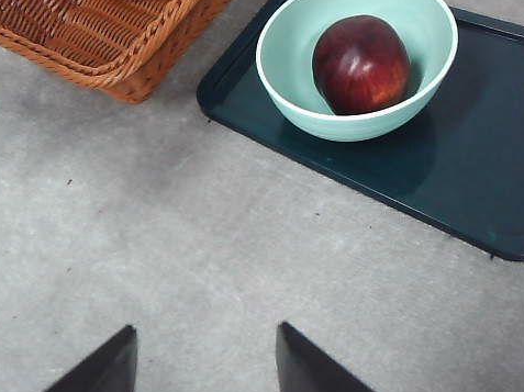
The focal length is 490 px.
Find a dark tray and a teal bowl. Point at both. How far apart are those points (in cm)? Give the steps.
Dark tray: at (463, 168), depth ≈ 31.4 cm
Teal bowl: at (419, 14), depth ≈ 31.8 cm
Offset in the image plane ≈ 10.2 cm
Depth offset = 31.8 - 31.4 = 0.4 cm
Distance = √(offset in the image plane² + depth offset²) = √(10.2² + 0.4²) = 10.2 cm
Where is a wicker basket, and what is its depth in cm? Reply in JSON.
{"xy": [143, 46], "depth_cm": 35.4}
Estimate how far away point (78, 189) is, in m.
0.392
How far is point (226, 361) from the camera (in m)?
0.300
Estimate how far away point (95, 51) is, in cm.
44.5
